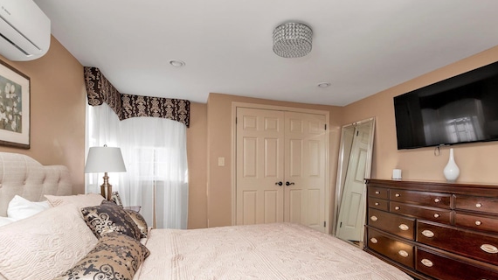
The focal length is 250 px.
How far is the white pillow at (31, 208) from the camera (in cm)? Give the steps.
Endpoints: (11, 200), (49, 207)
Real size ≈ 21.9 cm
Apparent size = √((49 - 11)² + (207 - 200)²) = 39 px
Depth = focal length · real size / apparent size = 250 · 21.9 / 39 = 140.4 cm
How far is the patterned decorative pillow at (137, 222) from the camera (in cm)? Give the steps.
Endpoints: (128, 208), (145, 237)
Real size ≈ 27.7 cm
Apparent size = √((145 - 128)² + (237 - 208)²) = 34 px
Depth = focal length · real size / apparent size = 250 · 27.7 / 34 = 203.7 cm
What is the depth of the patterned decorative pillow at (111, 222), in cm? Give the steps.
Endpoints: (81, 209), (140, 239)
Real size ≈ 41.4 cm
Apparent size = √((140 - 81)² + (239 - 209)²) = 66 px
Depth = focal length · real size / apparent size = 250 · 41.4 / 66 = 156.8 cm
